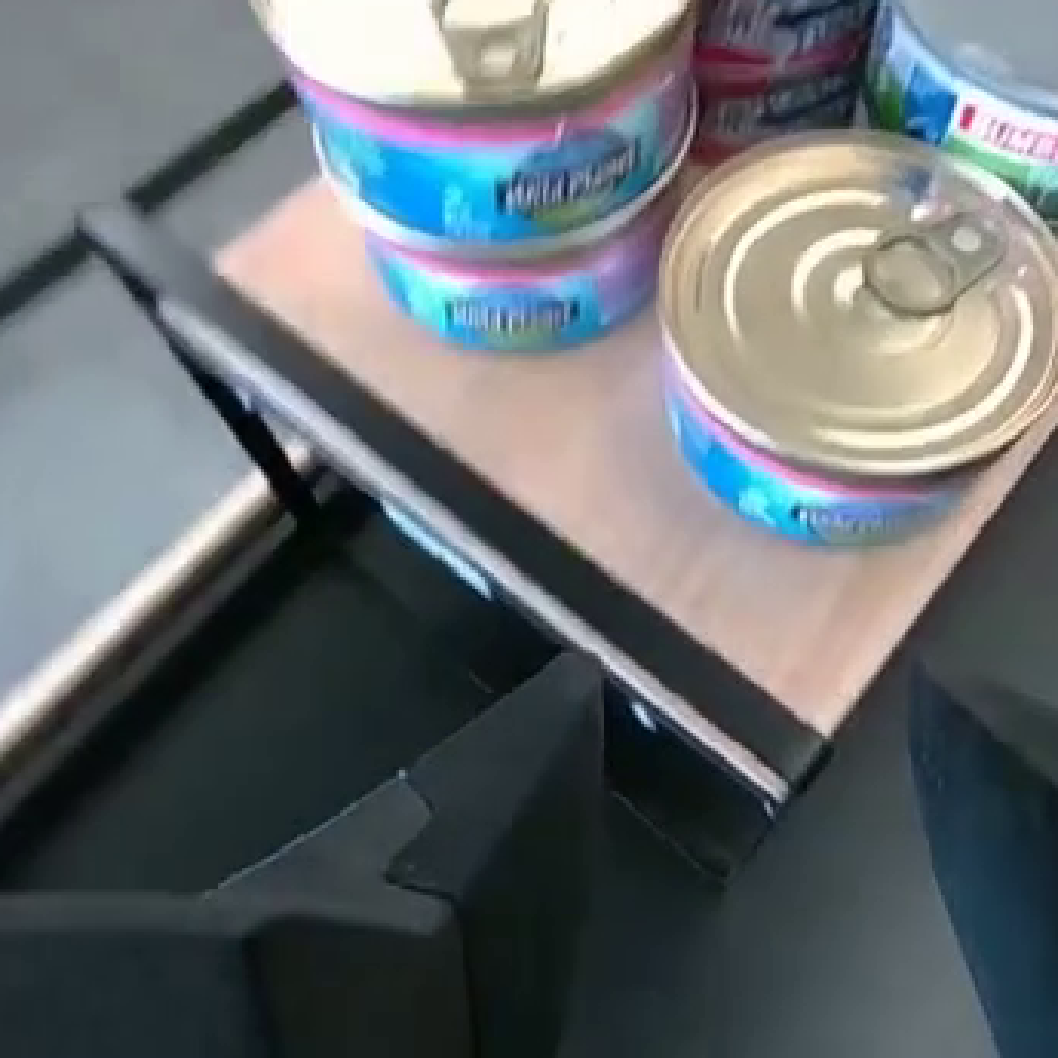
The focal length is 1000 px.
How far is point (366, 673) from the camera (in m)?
0.365
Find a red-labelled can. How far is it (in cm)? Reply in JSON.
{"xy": [759, 7], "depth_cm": 22.8}
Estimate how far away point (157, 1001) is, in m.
0.035
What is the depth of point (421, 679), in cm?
36.5
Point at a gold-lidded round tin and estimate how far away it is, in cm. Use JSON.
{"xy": [866, 280], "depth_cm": 19.4}
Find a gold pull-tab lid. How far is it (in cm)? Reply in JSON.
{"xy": [492, 7], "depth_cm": 18.2}
